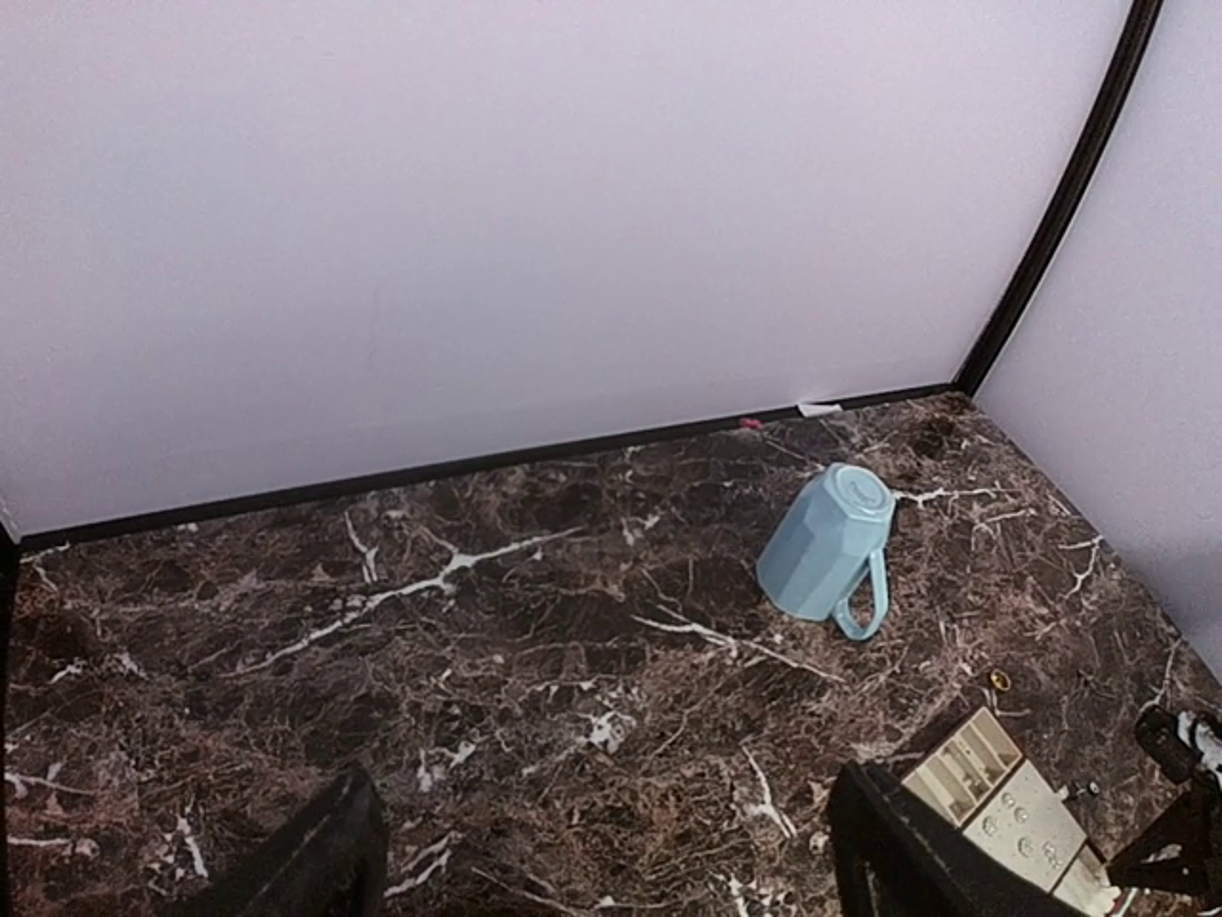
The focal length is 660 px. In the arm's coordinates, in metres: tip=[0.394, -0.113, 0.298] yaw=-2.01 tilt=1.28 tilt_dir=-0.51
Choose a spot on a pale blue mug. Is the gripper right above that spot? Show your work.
Pale blue mug: at (829, 543)
Spot straight below the gripper: below the picture
Error right in the picture: about 0.206 m
Error up in the picture: about 0.262 m
Picture right, in the arm's axes = (cos(yaw), sin(yaw)) = (cos(-2.01), sin(-2.01)) = (-0.425, -0.905)
Picture up, in the arm's axes = (-sin(yaw), cos(yaw)) = (0.905, -0.425)
Move = error right * picture right + error up * picture up = 0.206 * (-0.425, -0.905) + 0.262 * (0.905, -0.425) = (0.150, -0.298) m
Target = tip + move = (0.394, -0.113) + (0.150, -0.298) = (0.544, -0.411) m
Length of the move = sqrt(0.150^2 + (-0.298)^2) = 0.334 m
Lined up (within 0.02 m)? 0.334 >= 0.02, so no
